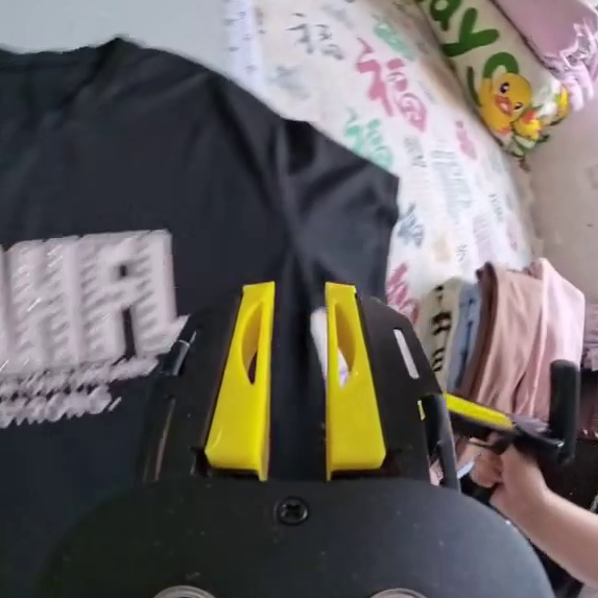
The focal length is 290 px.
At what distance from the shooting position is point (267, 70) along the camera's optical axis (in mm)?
368

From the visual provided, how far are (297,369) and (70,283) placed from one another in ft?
0.872

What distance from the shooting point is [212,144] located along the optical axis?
302 millimetres

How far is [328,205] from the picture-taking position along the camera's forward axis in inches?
15.64

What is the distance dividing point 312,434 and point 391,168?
0.463 m

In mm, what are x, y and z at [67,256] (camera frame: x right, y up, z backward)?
(-221, 38, -225)

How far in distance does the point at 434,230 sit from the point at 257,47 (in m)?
0.471

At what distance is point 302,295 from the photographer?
357 millimetres

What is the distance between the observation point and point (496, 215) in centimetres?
77.7

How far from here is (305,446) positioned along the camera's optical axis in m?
0.351

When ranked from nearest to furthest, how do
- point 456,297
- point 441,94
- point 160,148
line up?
point 160,148
point 456,297
point 441,94

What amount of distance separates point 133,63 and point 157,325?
31.5cm

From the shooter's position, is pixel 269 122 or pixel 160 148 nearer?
pixel 160 148

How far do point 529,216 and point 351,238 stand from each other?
1.175 meters

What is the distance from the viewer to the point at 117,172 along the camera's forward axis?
251 millimetres

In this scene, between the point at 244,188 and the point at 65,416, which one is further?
the point at 244,188

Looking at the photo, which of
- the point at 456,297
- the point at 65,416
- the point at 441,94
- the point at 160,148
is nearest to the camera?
the point at 65,416

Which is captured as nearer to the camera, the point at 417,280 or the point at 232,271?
the point at 232,271

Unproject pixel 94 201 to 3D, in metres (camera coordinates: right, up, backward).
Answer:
(-0.204, 0.094, -0.239)

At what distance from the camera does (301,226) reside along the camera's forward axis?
1.204 feet

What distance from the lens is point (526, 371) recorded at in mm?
592

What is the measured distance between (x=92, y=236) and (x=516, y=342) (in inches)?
28.69

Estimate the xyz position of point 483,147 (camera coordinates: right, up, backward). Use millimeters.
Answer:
(633, 507, -798)
